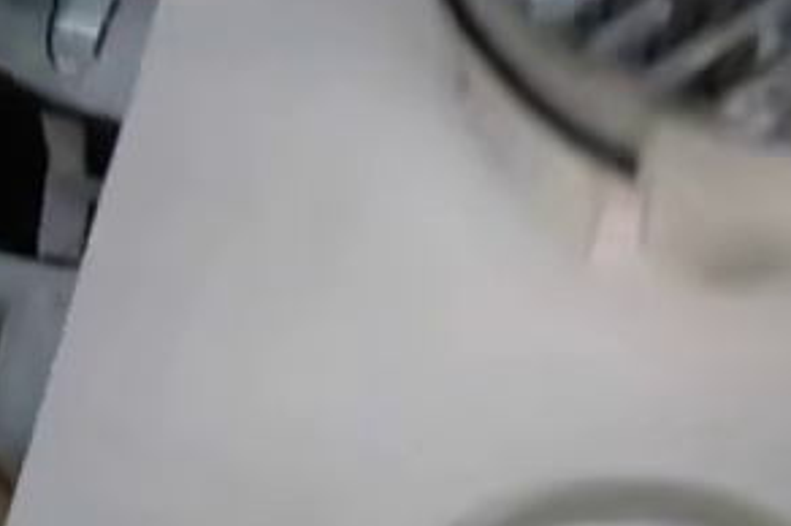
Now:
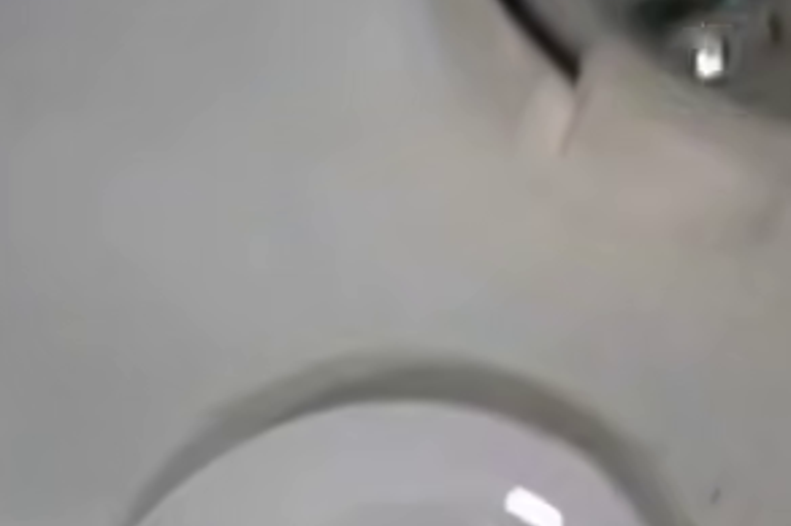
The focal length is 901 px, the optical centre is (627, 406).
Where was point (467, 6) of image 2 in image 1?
[518, 145]
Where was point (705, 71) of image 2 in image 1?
[760, 130]
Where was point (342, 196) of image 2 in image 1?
[445, 351]
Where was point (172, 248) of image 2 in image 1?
[302, 441]
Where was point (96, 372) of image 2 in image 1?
out of view
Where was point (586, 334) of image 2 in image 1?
[710, 422]
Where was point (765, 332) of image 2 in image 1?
out of view
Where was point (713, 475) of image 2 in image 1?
out of view
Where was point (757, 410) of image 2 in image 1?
out of view
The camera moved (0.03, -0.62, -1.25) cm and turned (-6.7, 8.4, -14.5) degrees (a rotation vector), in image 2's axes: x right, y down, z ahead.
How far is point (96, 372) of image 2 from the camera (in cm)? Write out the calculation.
Same point in image 1: out of view, so can't triangulate
Estimated depth ≈ 43.1 cm
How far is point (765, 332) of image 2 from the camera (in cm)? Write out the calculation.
Same point in image 1: out of view, so can't triangulate
Estimated depth ≈ 52.5 cm
